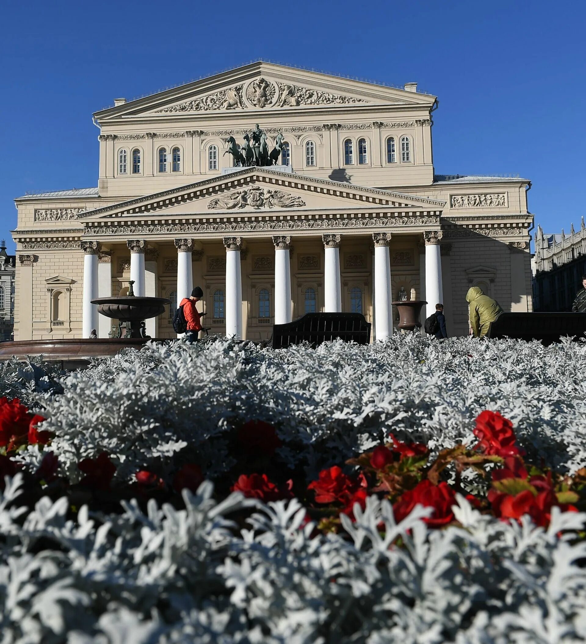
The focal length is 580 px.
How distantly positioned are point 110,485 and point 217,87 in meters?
39.0

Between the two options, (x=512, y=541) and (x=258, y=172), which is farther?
(x=258, y=172)

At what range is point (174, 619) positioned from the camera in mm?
1414

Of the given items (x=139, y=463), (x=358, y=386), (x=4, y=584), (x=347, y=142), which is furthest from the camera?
(x=347, y=142)

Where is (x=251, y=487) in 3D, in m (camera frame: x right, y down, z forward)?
(-0.15, 0.61, 2.11)

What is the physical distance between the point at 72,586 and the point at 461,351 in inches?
278

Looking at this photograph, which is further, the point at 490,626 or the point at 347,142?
the point at 347,142

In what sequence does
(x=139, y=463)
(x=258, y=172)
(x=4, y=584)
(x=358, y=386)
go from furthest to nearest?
(x=258, y=172) → (x=358, y=386) → (x=139, y=463) → (x=4, y=584)

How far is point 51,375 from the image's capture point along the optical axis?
228 inches

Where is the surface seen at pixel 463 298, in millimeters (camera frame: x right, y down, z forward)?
(10068, -1409, 34094)

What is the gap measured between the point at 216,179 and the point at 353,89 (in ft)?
40.8

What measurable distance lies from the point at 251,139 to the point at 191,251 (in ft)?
26.4

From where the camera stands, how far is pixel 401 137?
1454 inches

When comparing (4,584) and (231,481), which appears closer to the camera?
(4,584)

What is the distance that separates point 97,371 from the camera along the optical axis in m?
5.92

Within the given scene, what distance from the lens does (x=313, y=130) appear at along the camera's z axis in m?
37.2

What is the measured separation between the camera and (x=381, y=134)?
37000mm

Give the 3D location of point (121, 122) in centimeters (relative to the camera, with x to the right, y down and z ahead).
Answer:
(-1126, -1309, 3772)

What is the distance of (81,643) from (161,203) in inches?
1270

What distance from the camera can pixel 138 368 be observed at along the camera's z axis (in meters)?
3.20

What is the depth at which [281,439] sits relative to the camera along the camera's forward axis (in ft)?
10.6

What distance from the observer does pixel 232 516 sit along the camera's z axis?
2.14 meters

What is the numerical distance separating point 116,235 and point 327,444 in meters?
31.1
